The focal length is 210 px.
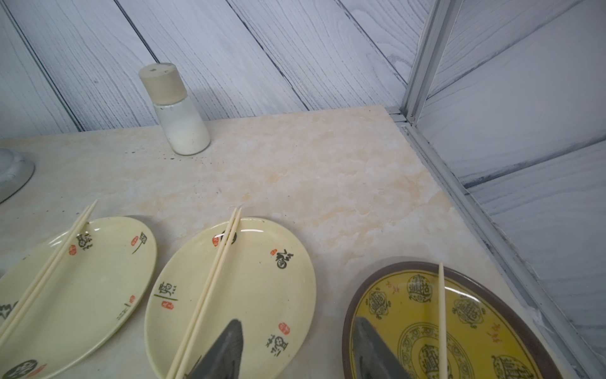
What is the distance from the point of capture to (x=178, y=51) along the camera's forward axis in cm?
35.7

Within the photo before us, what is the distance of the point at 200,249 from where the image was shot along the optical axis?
0.752ft

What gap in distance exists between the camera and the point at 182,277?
0.208 meters

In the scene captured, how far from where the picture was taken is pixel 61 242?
0.224 m

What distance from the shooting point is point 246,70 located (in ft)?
1.247

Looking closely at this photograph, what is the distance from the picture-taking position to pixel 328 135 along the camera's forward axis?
14.48 inches

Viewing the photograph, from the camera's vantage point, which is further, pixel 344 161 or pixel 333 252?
pixel 344 161

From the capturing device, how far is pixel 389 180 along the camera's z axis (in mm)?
294

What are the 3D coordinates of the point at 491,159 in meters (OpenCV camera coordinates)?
(0.270, -0.056, 0.298)

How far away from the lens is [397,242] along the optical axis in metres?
0.235

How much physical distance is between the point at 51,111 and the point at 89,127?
0.195 feet

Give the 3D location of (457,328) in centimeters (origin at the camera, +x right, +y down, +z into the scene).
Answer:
(12.9, 9.6, 17.3)

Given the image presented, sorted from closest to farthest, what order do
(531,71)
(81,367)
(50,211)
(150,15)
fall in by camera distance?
(81,367) → (531,71) → (50,211) → (150,15)

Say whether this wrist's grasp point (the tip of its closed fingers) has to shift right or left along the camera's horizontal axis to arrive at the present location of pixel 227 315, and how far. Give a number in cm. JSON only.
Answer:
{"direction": "left", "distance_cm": 6.4}

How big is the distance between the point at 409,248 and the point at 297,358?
15.1cm

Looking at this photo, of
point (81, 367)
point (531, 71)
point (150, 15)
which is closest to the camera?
point (81, 367)

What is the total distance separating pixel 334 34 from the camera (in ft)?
1.138

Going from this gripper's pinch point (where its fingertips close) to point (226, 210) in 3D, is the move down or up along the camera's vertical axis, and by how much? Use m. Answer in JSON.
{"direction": "up", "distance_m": 0.040}

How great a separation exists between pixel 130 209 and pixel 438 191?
0.403 m

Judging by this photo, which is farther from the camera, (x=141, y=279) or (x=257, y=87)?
(x=257, y=87)

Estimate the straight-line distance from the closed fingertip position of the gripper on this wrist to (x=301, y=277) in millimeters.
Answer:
109

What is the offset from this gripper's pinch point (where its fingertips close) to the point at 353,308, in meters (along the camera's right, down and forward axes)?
(0.045, 0.034, 0.084)

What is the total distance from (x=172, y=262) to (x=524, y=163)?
1.374 feet

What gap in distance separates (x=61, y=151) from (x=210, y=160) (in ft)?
0.898

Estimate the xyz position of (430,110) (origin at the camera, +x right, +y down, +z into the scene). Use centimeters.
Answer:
(24.8, -16.1, 40.2)

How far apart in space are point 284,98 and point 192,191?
0.799 ft

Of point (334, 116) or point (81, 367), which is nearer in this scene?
point (81, 367)
